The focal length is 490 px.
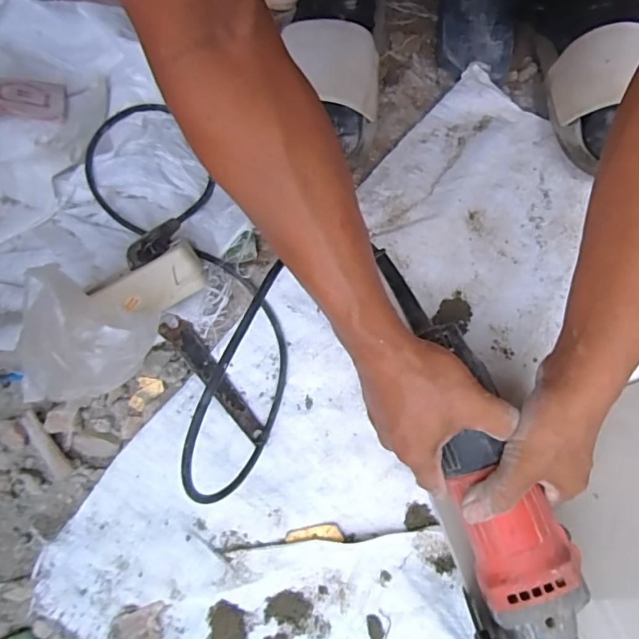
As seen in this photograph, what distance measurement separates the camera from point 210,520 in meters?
0.44

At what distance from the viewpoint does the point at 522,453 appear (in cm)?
30.9

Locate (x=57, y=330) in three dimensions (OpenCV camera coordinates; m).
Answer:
(-0.169, 0.007, 0.321)

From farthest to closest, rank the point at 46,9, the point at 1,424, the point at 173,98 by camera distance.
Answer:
the point at 46,9
the point at 1,424
the point at 173,98

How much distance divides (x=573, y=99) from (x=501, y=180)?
0.10 metres

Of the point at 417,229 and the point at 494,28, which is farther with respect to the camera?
the point at 494,28

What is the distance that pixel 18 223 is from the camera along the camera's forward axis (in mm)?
492

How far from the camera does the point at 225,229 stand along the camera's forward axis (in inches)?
17.77

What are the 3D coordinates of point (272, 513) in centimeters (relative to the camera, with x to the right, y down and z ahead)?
(-4.1, 16.9, 43.1)

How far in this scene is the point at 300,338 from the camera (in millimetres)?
443

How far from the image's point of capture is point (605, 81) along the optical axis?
1.371 ft

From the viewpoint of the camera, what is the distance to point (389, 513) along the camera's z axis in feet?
1.38

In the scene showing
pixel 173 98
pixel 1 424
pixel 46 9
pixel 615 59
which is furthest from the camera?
pixel 46 9

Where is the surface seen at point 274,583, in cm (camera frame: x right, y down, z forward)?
(-3.8, 22.8, 42.8)

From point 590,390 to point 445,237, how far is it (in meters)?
0.19

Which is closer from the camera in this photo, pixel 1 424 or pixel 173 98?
pixel 173 98

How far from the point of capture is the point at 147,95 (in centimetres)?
50.1

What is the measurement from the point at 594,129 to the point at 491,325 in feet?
0.65

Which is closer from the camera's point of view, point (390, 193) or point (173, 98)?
point (173, 98)

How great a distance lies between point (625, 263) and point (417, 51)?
36.0cm

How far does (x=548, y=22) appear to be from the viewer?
452 mm

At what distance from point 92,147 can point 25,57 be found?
0.417 feet

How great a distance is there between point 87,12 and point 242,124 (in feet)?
1.28
